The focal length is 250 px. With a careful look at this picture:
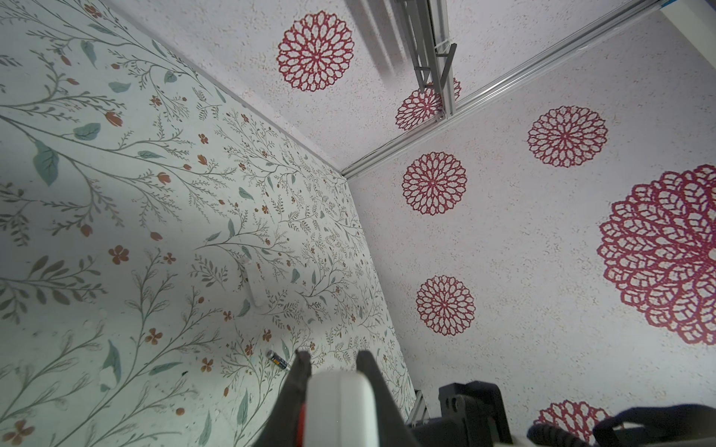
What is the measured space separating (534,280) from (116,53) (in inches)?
38.66

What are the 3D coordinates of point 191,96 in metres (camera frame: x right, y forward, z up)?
(-0.232, 0.403, 0.189)

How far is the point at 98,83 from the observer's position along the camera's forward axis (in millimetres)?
281

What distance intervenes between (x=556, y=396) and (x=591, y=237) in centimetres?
39.7

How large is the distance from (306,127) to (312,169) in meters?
0.117

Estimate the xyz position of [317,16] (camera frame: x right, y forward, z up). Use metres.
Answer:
(-0.036, 0.475, 0.366)

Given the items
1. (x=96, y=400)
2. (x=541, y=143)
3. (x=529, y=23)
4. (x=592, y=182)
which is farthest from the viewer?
(x=541, y=143)

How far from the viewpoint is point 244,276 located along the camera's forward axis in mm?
357

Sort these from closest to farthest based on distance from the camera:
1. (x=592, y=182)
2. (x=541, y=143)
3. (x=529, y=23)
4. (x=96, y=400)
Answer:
1. (x=96, y=400)
2. (x=529, y=23)
3. (x=592, y=182)
4. (x=541, y=143)

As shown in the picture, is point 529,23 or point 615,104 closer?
point 529,23

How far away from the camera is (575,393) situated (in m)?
0.630

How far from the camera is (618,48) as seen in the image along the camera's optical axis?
683 millimetres

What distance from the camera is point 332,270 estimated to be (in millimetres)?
582

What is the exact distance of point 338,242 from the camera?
67.1 cm

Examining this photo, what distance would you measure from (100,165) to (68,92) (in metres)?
0.077

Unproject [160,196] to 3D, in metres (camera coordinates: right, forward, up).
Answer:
(-0.206, 0.295, 0.027)

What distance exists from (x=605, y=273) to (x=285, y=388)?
0.900 m

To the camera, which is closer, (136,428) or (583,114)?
(136,428)

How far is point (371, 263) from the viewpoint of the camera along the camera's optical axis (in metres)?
0.826

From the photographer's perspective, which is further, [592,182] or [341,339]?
[592,182]

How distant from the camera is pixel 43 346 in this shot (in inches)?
6.98

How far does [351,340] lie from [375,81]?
0.597 metres

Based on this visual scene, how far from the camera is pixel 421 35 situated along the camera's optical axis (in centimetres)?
43.2
